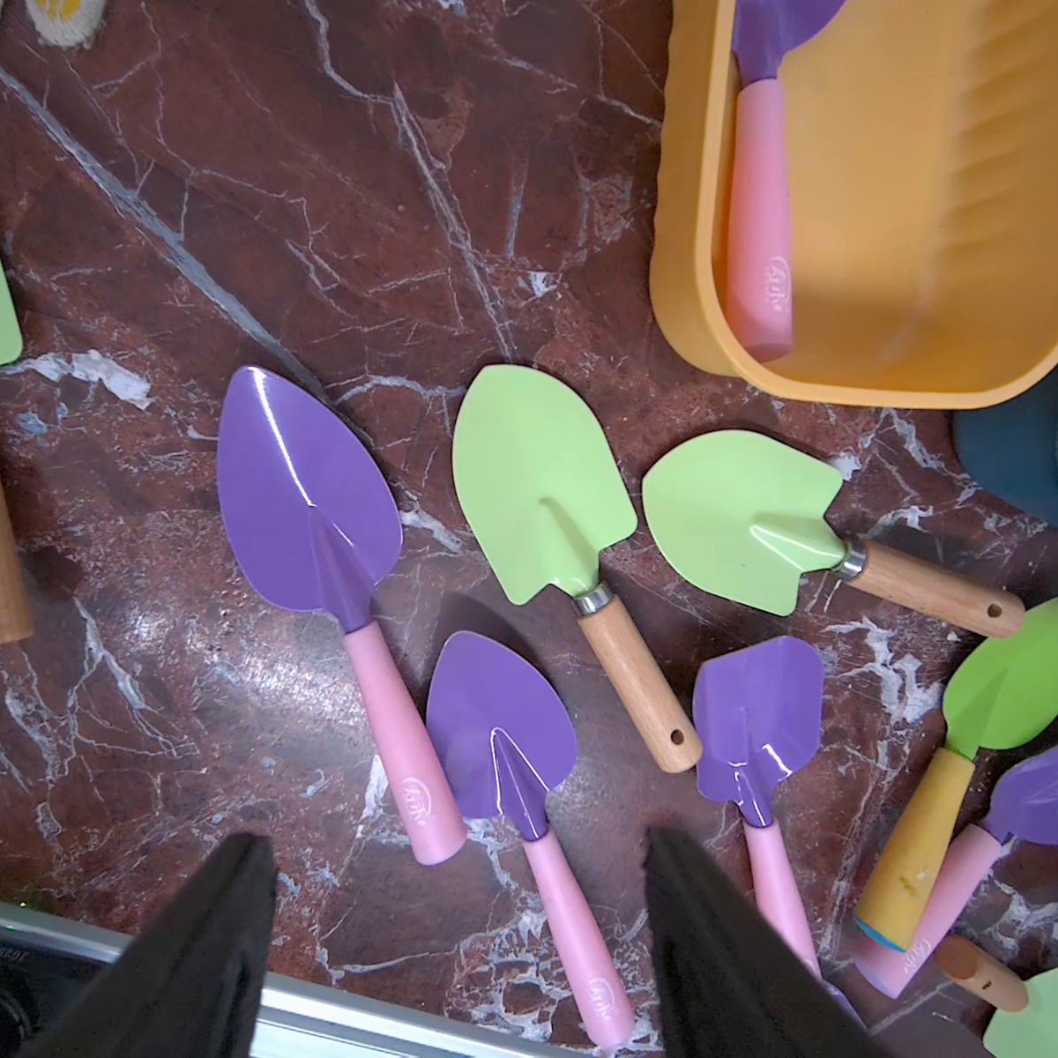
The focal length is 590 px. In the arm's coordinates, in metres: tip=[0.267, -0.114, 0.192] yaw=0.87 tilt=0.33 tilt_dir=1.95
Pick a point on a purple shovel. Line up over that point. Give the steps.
Purple shovel: at (303, 490)
Where the gripper would land: (394, 569)
Error right in the image ~ -0.037 m
Error up in the image ~ 0.035 m
Image right, in the arm's axes = (cos(yaw), sin(yaw)) = (cos(0.87), sin(0.87)) = (0.645, 0.764)
Image up, in the arm's axes = (-sin(yaw), cos(yaw)) = (-0.764, 0.645)
Move = error right * image right + error up * image up = -0.037 * (0.645, 0.764) + 0.035 * (-0.764, 0.645) = (-0.051, -0.006) m
Goal = tip + move = (0.267, -0.114) + (-0.051, -0.006) = (0.216, -0.120) m
Length of the move = sqrt((-0.051)**2 + (-0.006)**2) = 0.051 m
Lined up to begin with (within 0.02 m)? 0.051 >= 0.02, so no
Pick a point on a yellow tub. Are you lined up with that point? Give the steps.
Yellow tub: at (962, 108)
Where the gripper would land: (394, 569)
Error right in the image ~ 0.253 m
Error up in the image ~ 0.189 m
Image right, in the arm's axes = (cos(yaw), sin(yaw)) = (cos(0.87), sin(0.87)) = (0.645, 0.764)
Image up, in the arm's axes = (-sin(yaw), cos(yaw)) = (-0.764, 0.645)
Move = error right * image right + error up * image up = 0.253 * (0.645, 0.764) + 0.189 * (-0.764, 0.645) = (0.019, 0.315) m
Goal = tip + move = (0.267, -0.114) + (0.019, 0.315) = (0.286, 0.201) m
Length of the move = sqrt(0.019**2 + 0.315**2) = 0.316 m
Lined up (within 0.02 m)? 0.316 >= 0.02, so no
